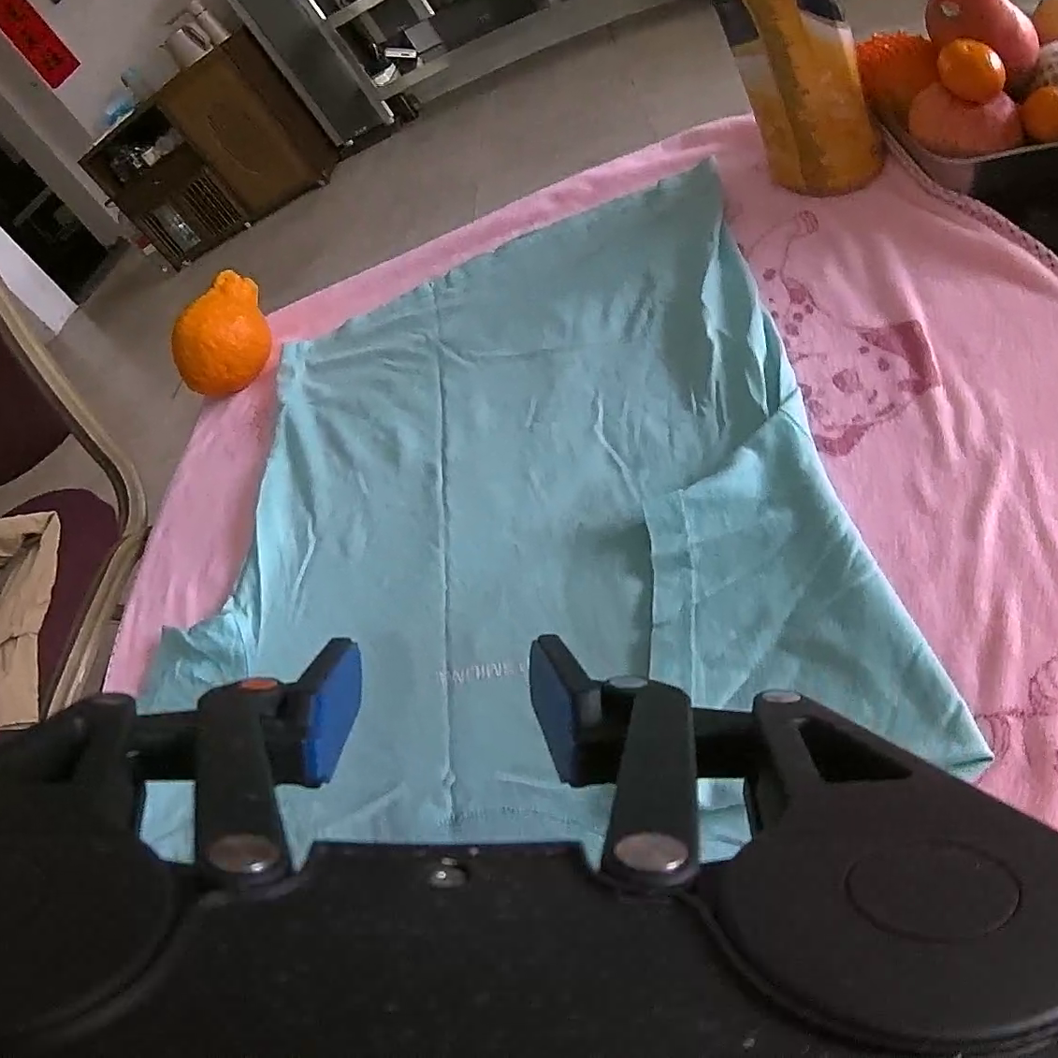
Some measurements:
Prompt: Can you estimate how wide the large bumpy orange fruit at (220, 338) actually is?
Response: Approximately 9.9 cm.

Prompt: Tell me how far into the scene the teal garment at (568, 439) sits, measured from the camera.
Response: Approximately 38.4 cm.

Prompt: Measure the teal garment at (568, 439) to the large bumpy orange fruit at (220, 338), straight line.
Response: Approximately 36.2 cm.

